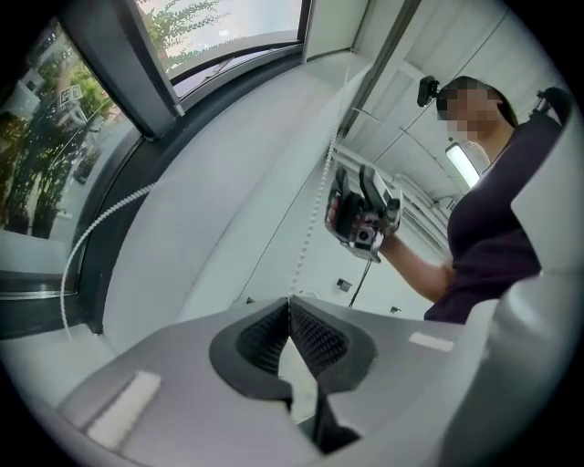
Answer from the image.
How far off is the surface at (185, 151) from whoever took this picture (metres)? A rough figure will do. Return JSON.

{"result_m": 0.26}

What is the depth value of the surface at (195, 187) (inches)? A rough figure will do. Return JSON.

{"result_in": 10}

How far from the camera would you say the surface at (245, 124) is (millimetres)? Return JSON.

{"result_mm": 285}

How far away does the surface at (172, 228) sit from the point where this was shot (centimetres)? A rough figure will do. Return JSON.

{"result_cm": 23}

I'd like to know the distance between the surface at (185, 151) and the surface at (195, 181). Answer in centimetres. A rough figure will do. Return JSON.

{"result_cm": 10}

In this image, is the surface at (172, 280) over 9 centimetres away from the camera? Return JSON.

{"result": true}

